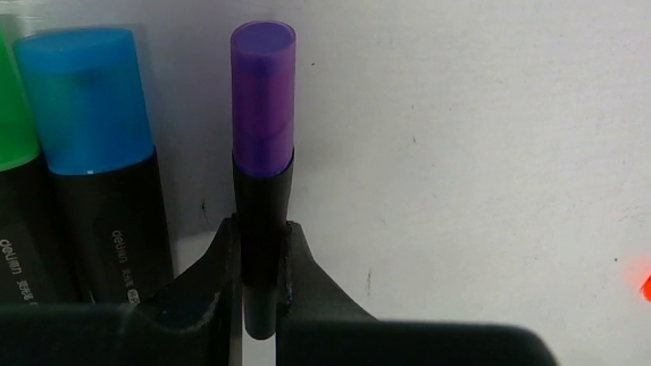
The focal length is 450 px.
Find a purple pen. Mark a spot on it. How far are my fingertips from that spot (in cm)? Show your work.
Where the fingertips would meet: at (268, 230), depth ≈ 14.9 cm
Purple pen: at (263, 44), depth ≈ 10.0 cm
Forward = object depth - fingertip depth = 10.0 - 14.9 = -4.9 cm
Right of the fingertips ≈ 0.1 cm
Down from the fingertips ≈ -4.8 cm
Total distance = sqrt(forward^2 + right^2 + down^2) = sqrt((-4.9)^2 + 0.1^2 + (-4.8)^2) = 6.9 cm
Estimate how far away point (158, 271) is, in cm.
14.0
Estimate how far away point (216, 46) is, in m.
0.12
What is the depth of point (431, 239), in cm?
19.8
